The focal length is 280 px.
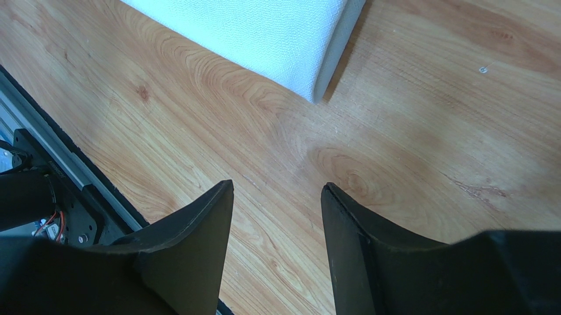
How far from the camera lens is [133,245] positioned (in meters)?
0.068

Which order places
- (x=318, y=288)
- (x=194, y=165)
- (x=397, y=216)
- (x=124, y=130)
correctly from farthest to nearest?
(x=124, y=130) → (x=194, y=165) → (x=318, y=288) → (x=397, y=216)

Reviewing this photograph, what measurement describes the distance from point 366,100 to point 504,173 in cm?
7.6

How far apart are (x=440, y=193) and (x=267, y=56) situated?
12.4 cm

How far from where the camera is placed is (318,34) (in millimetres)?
150

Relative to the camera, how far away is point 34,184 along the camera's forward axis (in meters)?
0.328

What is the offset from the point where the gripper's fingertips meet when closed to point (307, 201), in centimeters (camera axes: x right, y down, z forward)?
(2.2, 1.3, 4.2)

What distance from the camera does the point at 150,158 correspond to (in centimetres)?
26.5

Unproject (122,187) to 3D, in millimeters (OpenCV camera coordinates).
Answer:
(-162, 32, 297)

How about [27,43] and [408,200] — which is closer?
[408,200]

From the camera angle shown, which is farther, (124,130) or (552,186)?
(124,130)

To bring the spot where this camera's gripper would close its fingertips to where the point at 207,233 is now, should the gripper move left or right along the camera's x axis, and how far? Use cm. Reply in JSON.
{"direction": "left", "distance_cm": 2.4}

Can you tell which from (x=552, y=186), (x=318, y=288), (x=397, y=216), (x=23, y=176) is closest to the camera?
(x=552, y=186)

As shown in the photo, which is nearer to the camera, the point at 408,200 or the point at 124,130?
the point at 408,200

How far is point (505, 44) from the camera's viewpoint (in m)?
0.128

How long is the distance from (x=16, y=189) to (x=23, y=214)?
3.0 centimetres

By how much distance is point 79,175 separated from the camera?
0.342 meters

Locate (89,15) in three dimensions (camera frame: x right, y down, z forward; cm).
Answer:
(-18.3, -13.8, 27.4)

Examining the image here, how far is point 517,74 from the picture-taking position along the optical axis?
5.02 inches

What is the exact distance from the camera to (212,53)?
0.209 meters

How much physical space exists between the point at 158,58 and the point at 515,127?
0.811 feet

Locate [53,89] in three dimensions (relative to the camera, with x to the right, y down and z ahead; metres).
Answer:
(-0.266, -0.080, 0.332)

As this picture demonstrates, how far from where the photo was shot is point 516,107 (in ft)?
0.426

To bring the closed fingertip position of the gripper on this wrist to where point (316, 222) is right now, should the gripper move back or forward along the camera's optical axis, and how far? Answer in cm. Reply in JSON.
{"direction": "forward", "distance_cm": 4.2}

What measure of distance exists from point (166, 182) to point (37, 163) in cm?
23.2

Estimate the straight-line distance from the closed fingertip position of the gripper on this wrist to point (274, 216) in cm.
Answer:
6.4

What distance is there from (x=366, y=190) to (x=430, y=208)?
36mm
